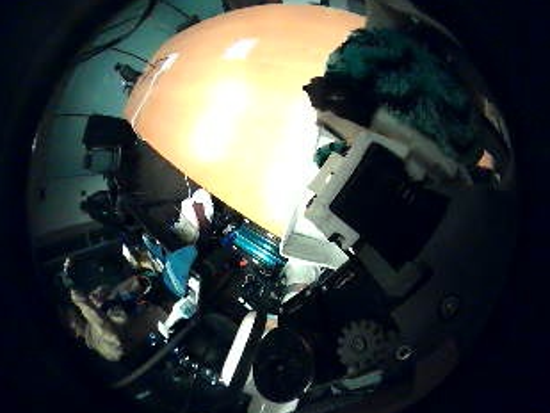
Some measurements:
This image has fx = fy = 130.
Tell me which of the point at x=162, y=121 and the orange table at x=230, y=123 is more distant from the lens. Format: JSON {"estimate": "point at x=162, y=121"}
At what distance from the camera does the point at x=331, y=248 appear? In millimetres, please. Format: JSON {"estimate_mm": 383}
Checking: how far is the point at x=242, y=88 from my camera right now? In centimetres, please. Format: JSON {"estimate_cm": 41.3}
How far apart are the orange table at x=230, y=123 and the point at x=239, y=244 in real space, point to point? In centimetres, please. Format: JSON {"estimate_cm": 50.2}
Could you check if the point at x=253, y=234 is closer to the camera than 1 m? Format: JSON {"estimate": true}
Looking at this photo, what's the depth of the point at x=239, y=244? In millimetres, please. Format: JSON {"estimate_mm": 556}
